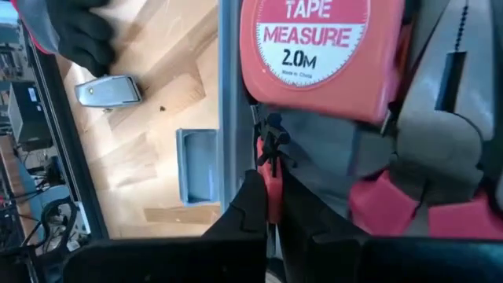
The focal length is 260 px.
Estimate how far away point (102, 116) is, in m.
0.317
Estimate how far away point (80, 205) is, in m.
0.394
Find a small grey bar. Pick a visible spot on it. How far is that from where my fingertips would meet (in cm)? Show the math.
Where the fingertips would meet: pixel (274, 185), depth ≈ 10.9 cm
Small grey bar: pixel (109, 91), depth ≈ 23.7 cm
Forward = object depth − fingertip depth = 23.7 − 10.9 = 12.8 cm
Right of the fingertips ≈ -14.2 cm
Down from the fingertips ≈ -6.6 cm
Distance = √(forward² + right² + down²) = √(12.8² + (-14.2)² + (-6.6)²) = 20.2 cm
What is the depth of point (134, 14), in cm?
21.6
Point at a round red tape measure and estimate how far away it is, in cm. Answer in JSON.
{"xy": [315, 47], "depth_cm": 8.6}
